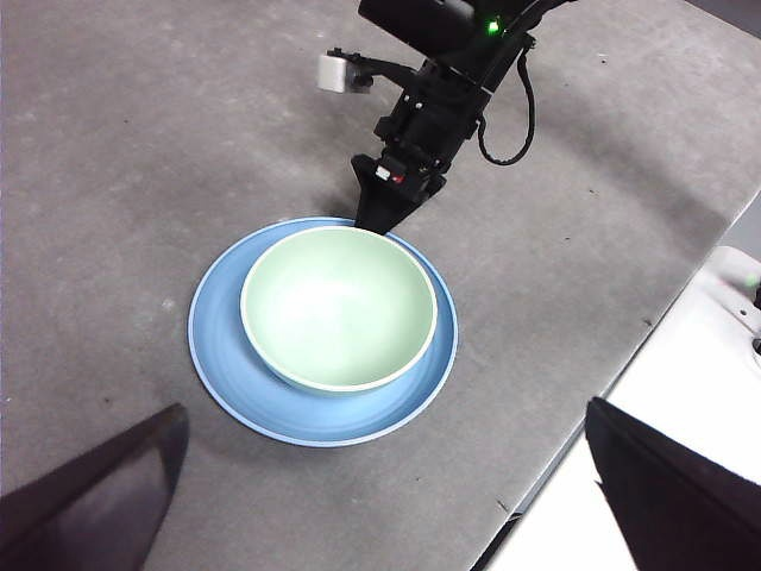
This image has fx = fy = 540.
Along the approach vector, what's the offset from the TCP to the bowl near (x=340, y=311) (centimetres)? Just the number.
30.0

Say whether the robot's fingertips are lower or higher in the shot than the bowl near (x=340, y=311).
lower

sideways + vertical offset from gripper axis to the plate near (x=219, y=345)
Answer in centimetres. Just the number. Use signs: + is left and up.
+12.8, -11.3

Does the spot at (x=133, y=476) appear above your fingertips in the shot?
no

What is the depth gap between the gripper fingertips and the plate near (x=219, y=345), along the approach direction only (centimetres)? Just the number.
25.9

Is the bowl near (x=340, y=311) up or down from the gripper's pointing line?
down

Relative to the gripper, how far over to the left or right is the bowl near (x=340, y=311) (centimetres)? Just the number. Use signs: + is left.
+4.1

